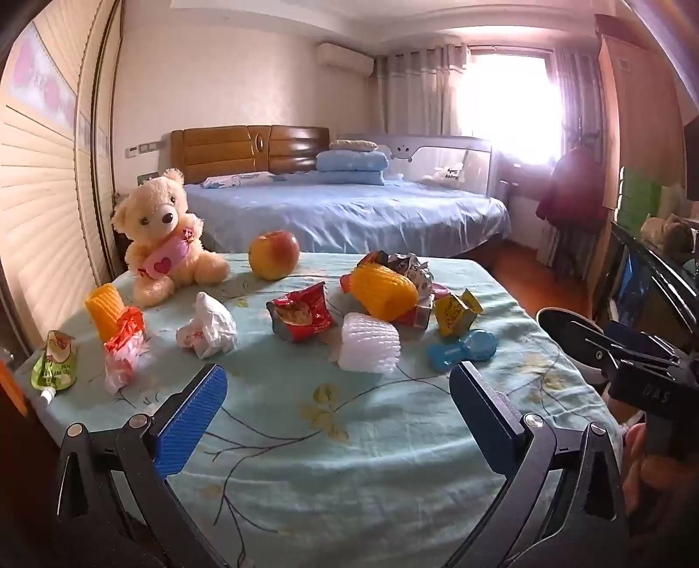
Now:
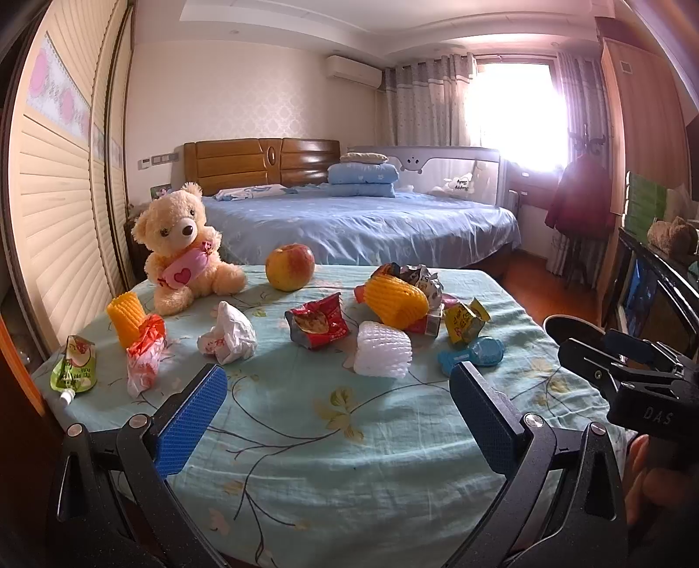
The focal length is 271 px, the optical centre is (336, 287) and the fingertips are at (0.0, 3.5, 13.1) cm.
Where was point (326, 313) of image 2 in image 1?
[310, 304]
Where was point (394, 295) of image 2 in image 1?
[382, 285]
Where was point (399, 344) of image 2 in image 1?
[386, 338]
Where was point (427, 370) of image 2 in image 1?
[416, 365]
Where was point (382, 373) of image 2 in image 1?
[368, 368]
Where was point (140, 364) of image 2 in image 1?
[118, 359]
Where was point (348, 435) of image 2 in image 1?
[332, 435]
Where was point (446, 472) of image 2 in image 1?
[437, 476]
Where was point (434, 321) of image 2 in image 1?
[423, 312]
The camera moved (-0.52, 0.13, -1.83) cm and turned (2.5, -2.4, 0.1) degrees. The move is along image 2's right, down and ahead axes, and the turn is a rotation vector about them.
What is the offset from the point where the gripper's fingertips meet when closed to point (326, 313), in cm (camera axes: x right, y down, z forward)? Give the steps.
In image 1: (310, 304)
Lens distortion: small
With the camera's turn undone = (310, 304) rotated by (-2.5, 2.4, -0.1) degrees = (321, 316)
Parallax in x = 321 - 326 = -5 px, too small to triangulate
Depth by eye ≈ 34.5 cm
Right of the camera = (x - centre x) * depth / focal length = (326 - 336) * 34.5 / 271 = -1.3 cm
Down from the camera = (y - centre y) * depth / focal length = (313 - 287) * 34.5 / 271 = 3.3 cm
From the fingertips = (right, down, depth) - fingertips = (-1.3, 3.3, 34.5) - (0.0, 3.5, 13.1) = (-1.3, -0.2, 21.4) cm
Would the fingertips close on that exact spot? no
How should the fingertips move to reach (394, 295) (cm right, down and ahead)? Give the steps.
In image 1: (382, 285)
Lens distortion: small
With the camera's turn undone = (382, 285) rotated by (-2.5, 2.4, -0.1) degrees = (394, 297)
Parallax in y = 297 - 295 = 2 px, too small to triangulate
Depth by eye ≈ 31.5 cm
Right of the camera ≈ 6.9 cm
Down from the camera ≈ 1.0 cm
From the fingertips = (right, down, depth) - fingertips = (6.9, 1.0, 31.5) - (0.0, 3.5, 13.1) = (6.9, -2.5, 18.4) cm
Would the fingertips close on that exact spot? no
